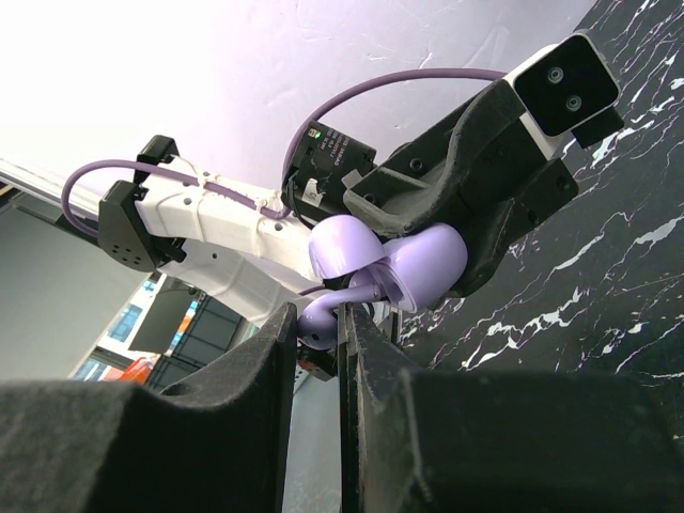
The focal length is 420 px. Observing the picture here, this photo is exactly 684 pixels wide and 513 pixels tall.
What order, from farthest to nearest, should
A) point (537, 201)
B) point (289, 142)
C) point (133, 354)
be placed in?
point (133, 354)
point (289, 142)
point (537, 201)

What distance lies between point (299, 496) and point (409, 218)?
0.69m

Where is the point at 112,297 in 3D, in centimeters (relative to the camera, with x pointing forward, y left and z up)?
(297.6, 163.9, -26.5)

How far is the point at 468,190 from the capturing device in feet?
0.71

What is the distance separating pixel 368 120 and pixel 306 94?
0.358ft

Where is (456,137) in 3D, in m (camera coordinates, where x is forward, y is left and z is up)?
(0.184, -0.050, 0.054)

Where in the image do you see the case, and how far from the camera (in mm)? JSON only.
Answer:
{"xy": [428, 267], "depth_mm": 133}

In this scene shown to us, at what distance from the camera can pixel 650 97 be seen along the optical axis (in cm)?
34.5

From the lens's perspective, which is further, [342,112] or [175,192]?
[342,112]

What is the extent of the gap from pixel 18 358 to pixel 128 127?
8.180 feet

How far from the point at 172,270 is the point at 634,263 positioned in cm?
41.9

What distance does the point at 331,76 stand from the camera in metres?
0.66

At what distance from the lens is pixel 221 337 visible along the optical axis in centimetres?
271.5

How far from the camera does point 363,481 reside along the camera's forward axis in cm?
6.6

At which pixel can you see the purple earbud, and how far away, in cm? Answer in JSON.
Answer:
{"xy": [321, 323], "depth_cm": 14.2}

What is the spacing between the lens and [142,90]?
72.9 centimetres

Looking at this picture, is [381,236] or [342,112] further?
[342,112]

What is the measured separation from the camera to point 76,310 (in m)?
2.83

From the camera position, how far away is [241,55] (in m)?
0.66
